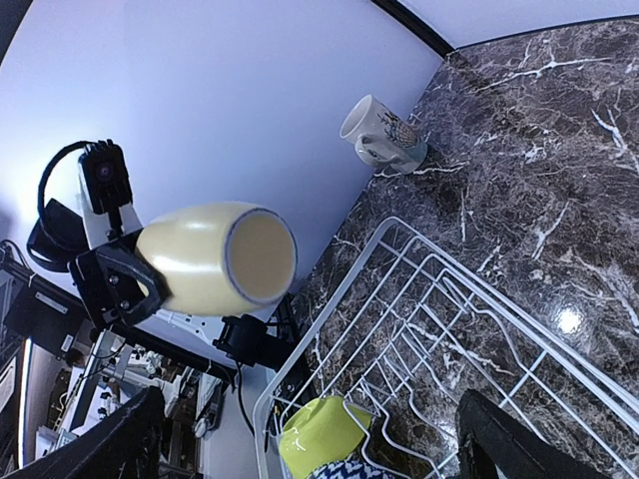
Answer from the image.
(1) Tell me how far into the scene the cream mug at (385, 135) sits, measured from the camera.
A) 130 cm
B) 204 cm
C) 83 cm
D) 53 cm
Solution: D) 53 cm
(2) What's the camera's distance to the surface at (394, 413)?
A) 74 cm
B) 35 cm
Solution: B) 35 cm
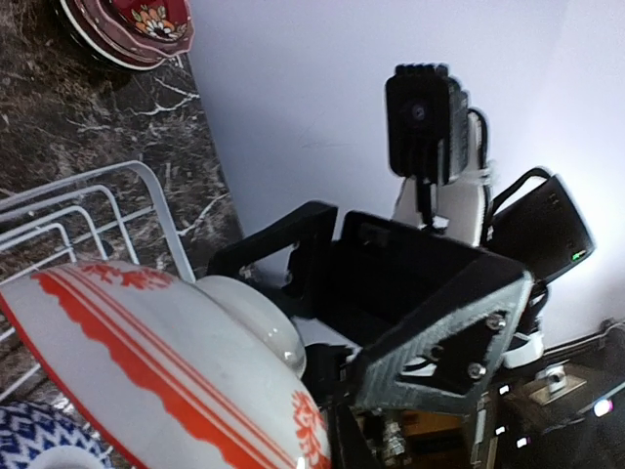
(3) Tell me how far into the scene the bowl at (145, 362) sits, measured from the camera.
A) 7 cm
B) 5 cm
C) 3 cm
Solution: B) 5 cm
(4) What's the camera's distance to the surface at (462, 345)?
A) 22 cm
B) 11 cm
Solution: B) 11 cm
